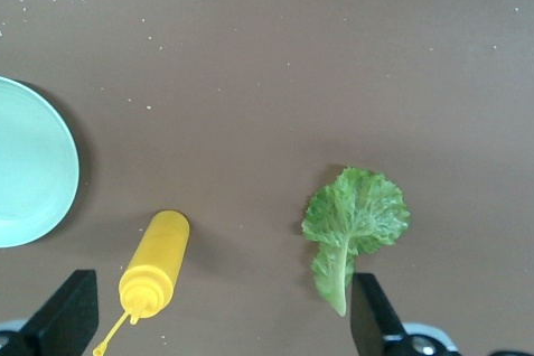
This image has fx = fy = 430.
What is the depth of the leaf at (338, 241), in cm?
51.0
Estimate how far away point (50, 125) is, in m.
0.484
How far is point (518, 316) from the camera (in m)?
0.553
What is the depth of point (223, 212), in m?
0.517
